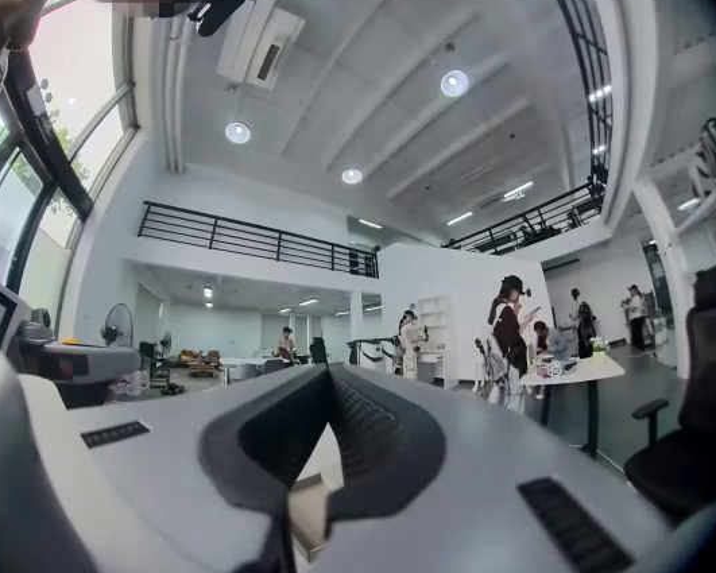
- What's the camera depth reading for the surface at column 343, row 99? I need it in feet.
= 11.4
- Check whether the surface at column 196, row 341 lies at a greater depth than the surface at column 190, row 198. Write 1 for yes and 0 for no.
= 1
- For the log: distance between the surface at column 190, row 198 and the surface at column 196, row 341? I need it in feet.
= 15.2
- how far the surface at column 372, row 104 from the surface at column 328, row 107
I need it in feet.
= 3.4
